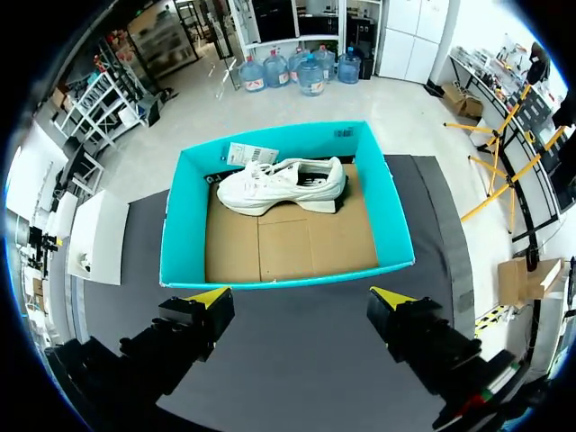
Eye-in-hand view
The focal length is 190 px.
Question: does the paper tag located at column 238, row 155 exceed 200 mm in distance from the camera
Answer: Yes.

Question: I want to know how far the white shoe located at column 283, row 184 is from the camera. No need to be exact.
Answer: About 340 mm.

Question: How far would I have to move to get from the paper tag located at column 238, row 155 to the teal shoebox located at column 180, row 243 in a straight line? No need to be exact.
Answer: About 226 mm.

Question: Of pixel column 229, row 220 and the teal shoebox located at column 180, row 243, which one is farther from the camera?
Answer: Pixel column 229, row 220.

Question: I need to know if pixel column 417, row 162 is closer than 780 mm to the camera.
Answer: Yes.

